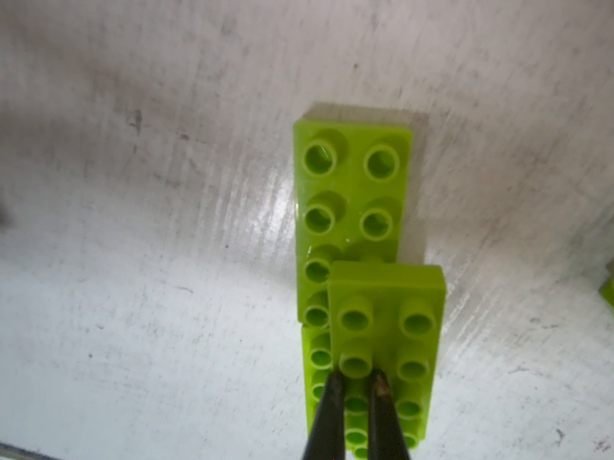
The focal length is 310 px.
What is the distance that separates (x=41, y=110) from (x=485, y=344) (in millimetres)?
167

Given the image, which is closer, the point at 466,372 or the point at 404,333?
the point at 404,333

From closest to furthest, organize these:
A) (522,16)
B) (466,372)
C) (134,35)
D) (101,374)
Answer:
1. (522,16)
2. (134,35)
3. (466,372)
4. (101,374)

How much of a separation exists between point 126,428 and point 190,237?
4.18 inches

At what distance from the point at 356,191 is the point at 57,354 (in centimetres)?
14.2

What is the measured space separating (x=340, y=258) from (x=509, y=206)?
2.25 inches

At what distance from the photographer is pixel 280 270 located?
0.371 feet

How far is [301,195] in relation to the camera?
0.296 feet

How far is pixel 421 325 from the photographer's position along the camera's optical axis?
0.086 meters

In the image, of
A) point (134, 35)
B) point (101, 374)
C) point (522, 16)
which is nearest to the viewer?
point (522, 16)

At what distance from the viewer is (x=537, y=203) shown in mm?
88

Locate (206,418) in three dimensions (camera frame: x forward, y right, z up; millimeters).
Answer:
(152, -44, -80)

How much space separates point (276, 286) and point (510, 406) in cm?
11.4

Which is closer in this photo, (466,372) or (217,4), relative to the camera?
(217,4)

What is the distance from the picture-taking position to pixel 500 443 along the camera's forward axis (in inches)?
5.28

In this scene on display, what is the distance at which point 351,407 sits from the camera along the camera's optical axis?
0.100 metres

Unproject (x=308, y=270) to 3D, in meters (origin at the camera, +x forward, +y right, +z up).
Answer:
(0.097, 0.001, -0.012)

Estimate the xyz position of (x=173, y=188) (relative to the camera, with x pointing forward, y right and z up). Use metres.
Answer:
(0.107, -0.042, 0.013)

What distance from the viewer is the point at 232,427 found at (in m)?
0.152

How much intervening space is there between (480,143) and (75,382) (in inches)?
7.31

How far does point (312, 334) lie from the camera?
0.108m

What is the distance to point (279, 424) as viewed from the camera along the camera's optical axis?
5.79 inches

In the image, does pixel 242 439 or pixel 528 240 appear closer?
pixel 528 240
